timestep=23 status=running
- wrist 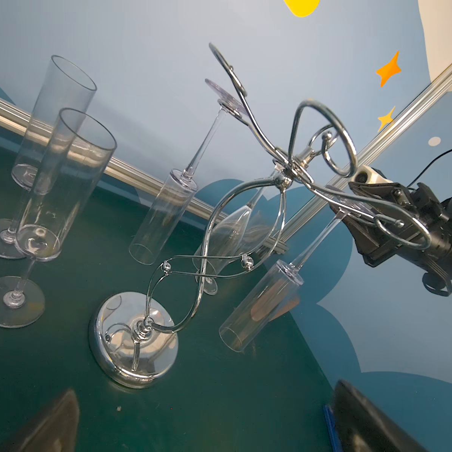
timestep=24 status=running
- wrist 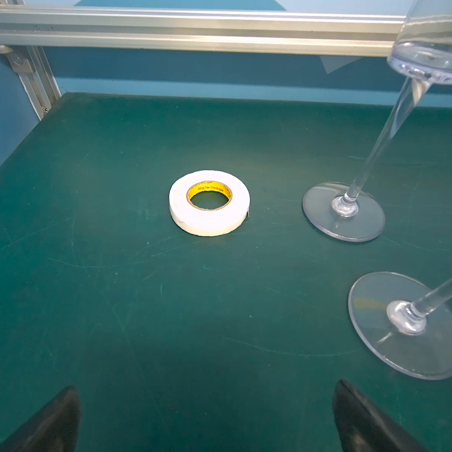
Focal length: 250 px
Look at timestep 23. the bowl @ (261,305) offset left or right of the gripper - 83 mm to the right
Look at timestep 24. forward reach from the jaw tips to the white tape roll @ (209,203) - 169 mm
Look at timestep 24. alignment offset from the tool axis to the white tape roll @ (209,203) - 9 mm to the right, then 18 mm up
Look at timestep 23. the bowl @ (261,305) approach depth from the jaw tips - 213 mm
